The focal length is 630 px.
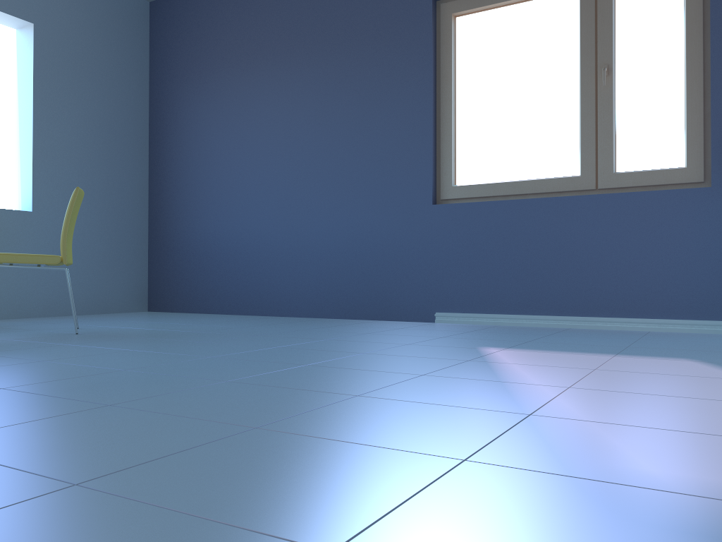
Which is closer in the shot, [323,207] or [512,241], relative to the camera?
[512,241]

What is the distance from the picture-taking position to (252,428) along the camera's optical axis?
1096mm

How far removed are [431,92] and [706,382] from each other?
8.62 feet

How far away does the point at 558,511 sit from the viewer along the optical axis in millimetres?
707

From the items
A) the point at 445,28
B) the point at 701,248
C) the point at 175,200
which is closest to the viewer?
the point at 701,248

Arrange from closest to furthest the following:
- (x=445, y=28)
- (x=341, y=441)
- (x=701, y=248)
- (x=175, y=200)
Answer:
1. (x=341, y=441)
2. (x=701, y=248)
3. (x=445, y=28)
4. (x=175, y=200)

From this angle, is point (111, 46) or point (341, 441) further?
point (111, 46)

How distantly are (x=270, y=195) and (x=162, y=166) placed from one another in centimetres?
112

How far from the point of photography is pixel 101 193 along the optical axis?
4.66 m

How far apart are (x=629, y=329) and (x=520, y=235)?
760mm

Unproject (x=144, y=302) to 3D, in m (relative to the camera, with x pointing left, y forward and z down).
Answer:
(1.73, 5.00, 0.25)

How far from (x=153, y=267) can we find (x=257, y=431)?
165 inches

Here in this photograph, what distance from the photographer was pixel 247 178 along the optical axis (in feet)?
14.8

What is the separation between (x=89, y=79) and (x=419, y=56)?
2463mm

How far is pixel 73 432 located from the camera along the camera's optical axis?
1063mm

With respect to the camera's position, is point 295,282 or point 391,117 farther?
point 295,282

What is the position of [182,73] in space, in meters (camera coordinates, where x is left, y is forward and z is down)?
(1.39, 4.86, -1.54)

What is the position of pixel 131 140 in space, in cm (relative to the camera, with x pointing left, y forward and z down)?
(180, 489, -102)

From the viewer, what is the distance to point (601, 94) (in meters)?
3.34

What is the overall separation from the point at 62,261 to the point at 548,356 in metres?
2.25

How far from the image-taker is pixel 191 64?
190 inches

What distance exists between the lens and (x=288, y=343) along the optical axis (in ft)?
8.38

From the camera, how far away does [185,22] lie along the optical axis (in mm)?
4853
